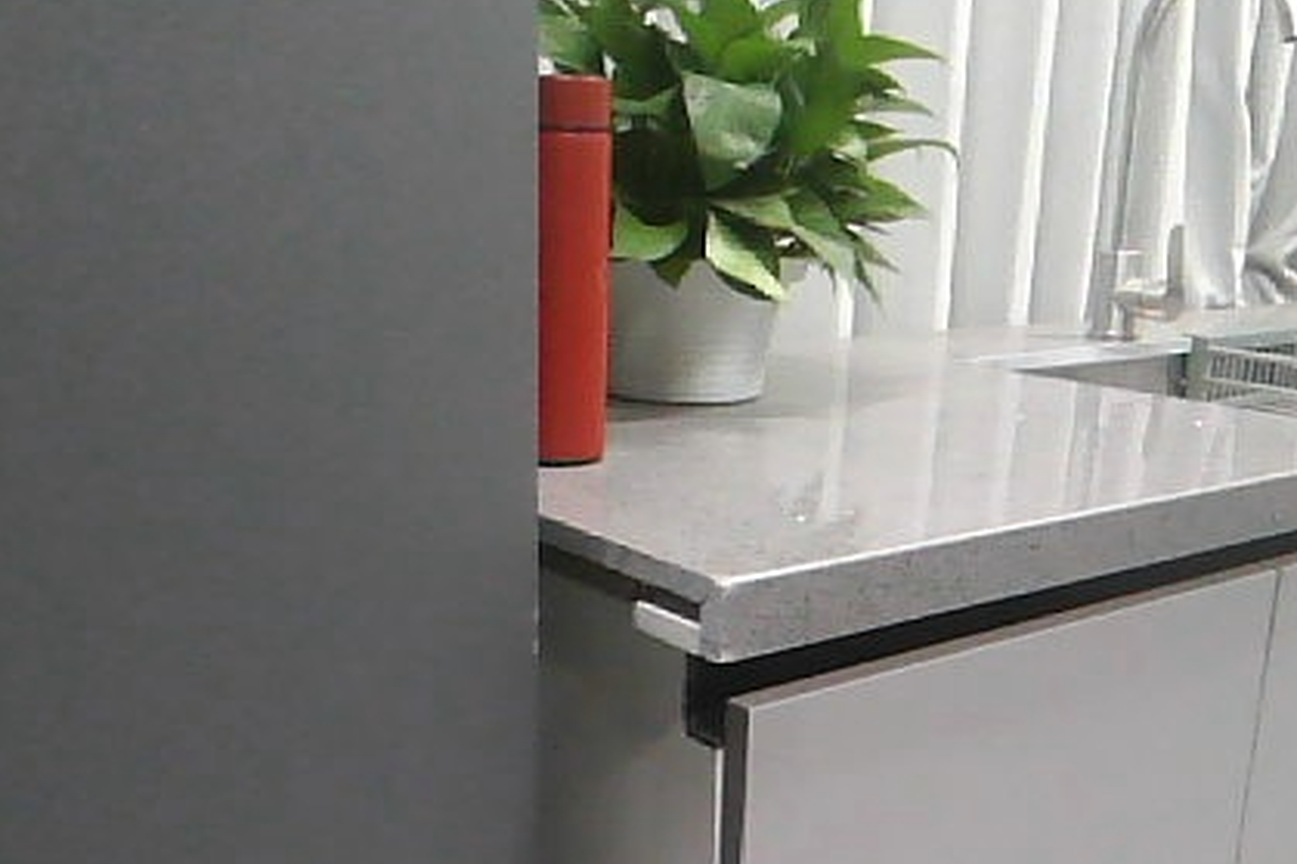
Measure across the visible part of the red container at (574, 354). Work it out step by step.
Actual size ≈ 23.4 cm
Opposite edges: (575, 75), (575, 462)
Apparent size = 462 - 75 = 387 px
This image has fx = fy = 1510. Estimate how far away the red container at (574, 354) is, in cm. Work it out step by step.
Depth = focal length * actual size / apparent size = 1510 * 23.4 / 387 = 91.3 cm
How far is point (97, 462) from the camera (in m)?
0.44
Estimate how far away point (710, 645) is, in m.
0.71
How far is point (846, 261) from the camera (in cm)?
116.6
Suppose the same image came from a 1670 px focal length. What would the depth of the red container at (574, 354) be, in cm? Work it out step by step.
Depth = focal length * actual size / apparent size = 1670 * 23.4 / 387 = 101.0 cm
